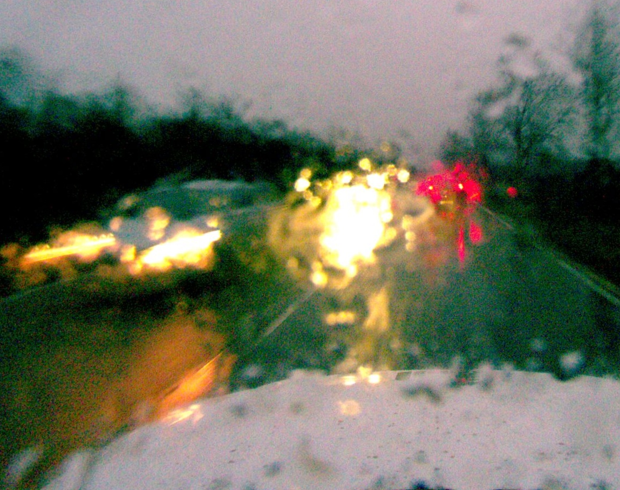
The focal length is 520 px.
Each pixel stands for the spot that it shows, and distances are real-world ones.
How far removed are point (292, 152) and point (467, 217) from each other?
22672 mm

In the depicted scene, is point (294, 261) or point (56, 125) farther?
point (56, 125)

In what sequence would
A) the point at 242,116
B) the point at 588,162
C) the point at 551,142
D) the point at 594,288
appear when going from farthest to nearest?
the point at 242,116, the point at 551,142, the point at 588,162, the point at 594,288

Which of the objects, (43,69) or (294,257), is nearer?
(294,257)

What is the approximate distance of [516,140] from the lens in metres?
31.5

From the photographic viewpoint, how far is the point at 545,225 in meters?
14.3

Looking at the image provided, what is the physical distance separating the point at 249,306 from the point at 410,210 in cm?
1298

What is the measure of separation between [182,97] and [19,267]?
2143cm

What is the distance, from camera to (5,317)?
692cm

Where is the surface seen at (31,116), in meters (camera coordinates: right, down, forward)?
(-7.28, -3.56, 15.95)

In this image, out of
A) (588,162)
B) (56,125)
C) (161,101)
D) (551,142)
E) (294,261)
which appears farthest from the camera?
(551,142)

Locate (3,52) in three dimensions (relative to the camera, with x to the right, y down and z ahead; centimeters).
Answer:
(-784, -512, 1551)

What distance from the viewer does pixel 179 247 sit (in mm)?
8132

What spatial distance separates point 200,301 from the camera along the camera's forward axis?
315 inches

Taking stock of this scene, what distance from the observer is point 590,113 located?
17.1m

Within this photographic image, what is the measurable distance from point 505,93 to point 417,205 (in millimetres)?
17922

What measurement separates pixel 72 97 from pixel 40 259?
6.64 m

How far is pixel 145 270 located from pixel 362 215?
21.0 meters

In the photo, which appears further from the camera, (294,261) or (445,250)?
(445,250)

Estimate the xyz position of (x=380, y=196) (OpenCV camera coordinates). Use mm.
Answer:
(3853, -2548, 27767)

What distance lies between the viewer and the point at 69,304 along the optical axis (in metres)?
7.39

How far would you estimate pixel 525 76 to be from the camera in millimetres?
31268

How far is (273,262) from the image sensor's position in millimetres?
9740
